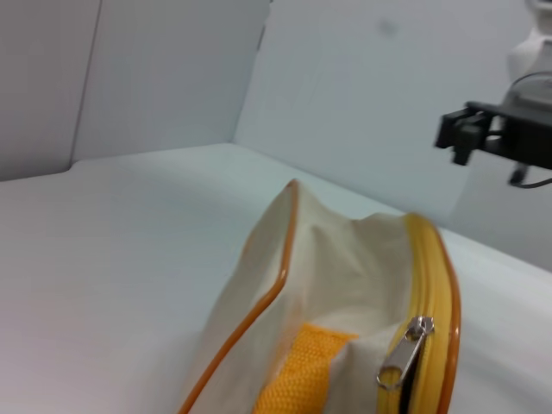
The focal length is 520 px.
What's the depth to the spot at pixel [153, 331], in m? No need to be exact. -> 0.35
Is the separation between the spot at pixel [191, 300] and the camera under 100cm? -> Yep
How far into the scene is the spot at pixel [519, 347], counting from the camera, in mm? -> 502
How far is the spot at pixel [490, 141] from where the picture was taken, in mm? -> 306
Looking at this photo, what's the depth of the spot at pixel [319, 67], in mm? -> 882
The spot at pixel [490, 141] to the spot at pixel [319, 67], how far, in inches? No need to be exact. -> 24
